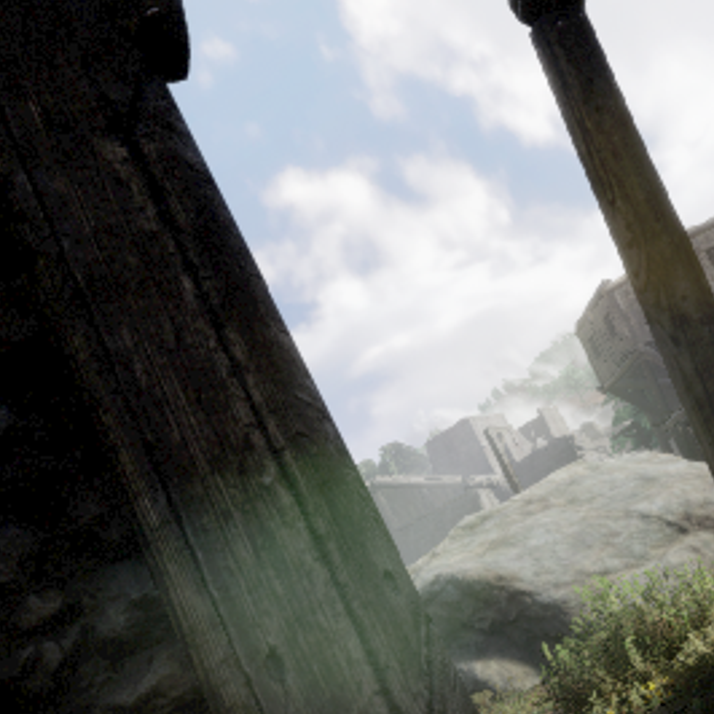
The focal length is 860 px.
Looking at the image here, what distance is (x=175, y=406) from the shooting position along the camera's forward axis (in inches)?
76.8

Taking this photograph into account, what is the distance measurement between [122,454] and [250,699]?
59 cm

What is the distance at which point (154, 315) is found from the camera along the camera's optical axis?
6.58ft

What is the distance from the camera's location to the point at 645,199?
523cm

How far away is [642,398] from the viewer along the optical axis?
3759 centimetres

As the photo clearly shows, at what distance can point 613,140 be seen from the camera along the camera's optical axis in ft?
17.5

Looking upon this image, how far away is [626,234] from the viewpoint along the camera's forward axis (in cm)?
528

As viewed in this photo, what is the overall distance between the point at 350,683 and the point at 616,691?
14.4 feet

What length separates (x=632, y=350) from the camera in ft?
102

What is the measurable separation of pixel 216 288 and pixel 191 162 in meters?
0.42

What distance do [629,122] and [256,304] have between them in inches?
159

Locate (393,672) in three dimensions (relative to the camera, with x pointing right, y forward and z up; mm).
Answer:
(87, 1834, -675)

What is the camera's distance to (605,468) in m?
12.7

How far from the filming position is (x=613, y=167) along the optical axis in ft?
17.5

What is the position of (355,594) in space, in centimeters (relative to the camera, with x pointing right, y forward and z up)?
(1, 188, -52)

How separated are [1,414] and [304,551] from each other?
72cm

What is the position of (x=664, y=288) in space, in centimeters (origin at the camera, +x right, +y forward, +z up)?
(193, 513, 43)

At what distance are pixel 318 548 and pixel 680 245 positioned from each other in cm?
406
